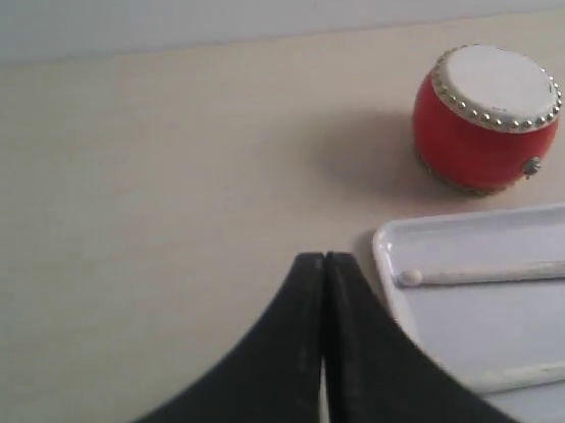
Which way should the camera turn, right or left, for the tray at (474, 328) to leave the frame before whatever is at the centre of the current view does?
[A] right
[B] left
B
Of the two upright gridlines in a rule-of-thirds overlay, which one, left or right, is closer to the drum at (488, 104)?
[A] left
[B] right
B
